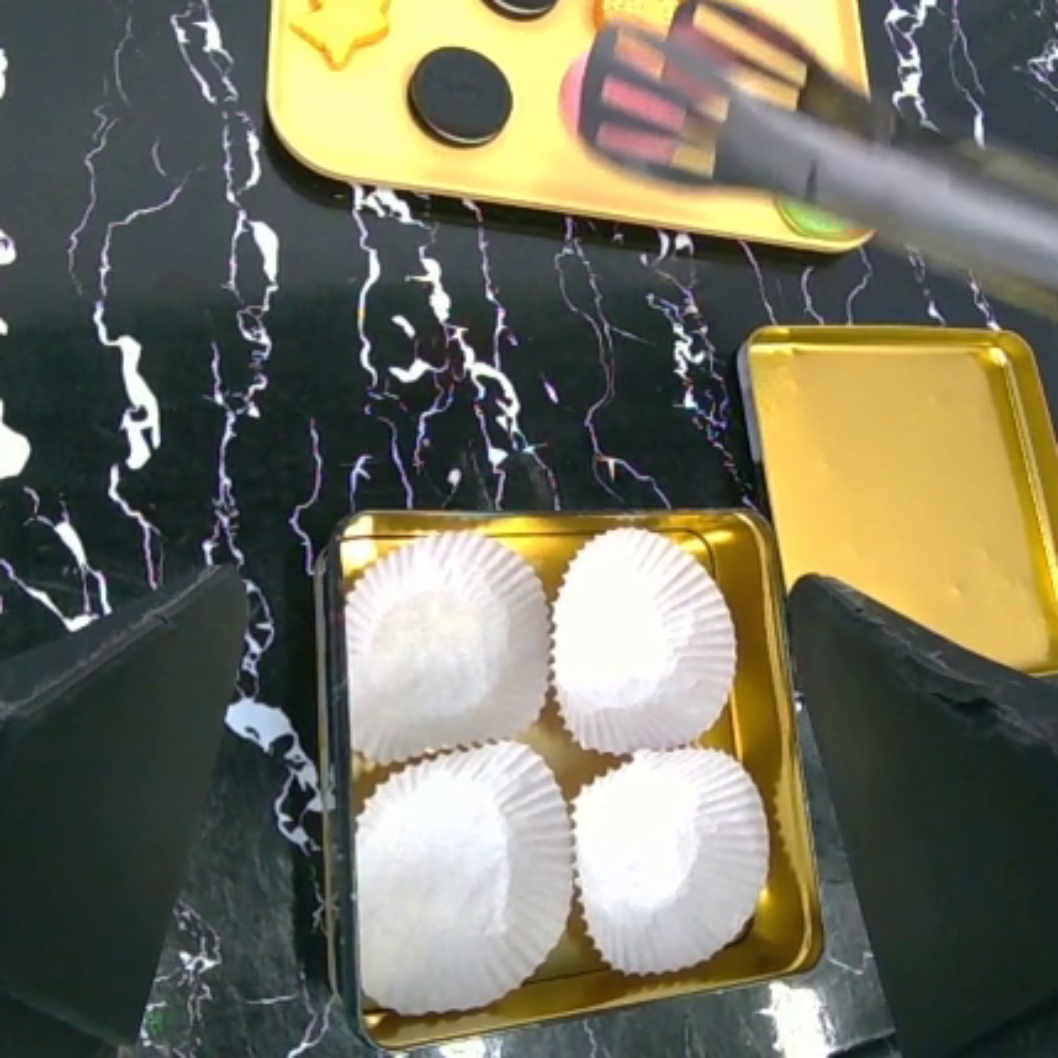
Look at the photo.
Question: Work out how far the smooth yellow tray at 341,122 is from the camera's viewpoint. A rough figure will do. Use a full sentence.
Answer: The smooth yellow tray at 341,122 lies at roughly 415 mm from the camera.

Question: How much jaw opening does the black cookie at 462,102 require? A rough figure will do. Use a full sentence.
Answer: The black cookie at 462,102 is roughly 44 mm across.

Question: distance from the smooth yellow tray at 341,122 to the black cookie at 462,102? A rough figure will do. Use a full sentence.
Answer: The smooth yellow tray at 341,122 and the black cookie at 462,102 sit about 55 mm from each other.

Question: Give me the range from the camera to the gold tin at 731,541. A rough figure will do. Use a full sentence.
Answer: The gold tin at 731,541 appears at a camera distance of 389 mm.

